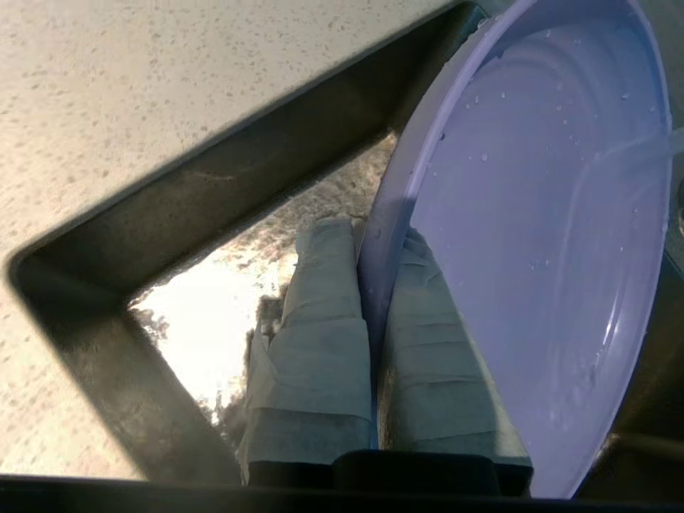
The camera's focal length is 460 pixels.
* **distance between the surface at column 291, row 164 and the surface at column 152, row 135:** 7.4 inches
* **the surface at column 275, row 106 or the surface at column 115, row 142 nearer camera:** the surface at column 115, row 142
* **the surface at column 291, row 164 range from camera:** 18.2 inches
* **the surface at column 242, row 100 distance from lens:** 12.4 inches
* **distance from camera to the surface at column 192, row 117:** 11.8 inches
* **the surface at column 382, row 142 range from camera:** 22.7 inches
* **Euclidean distance the surface at column 115, row 142 to the surface at column 382, row 142:** 14.2 inches
* **depth at the surface at column 152, row 135:** 11.4 inches
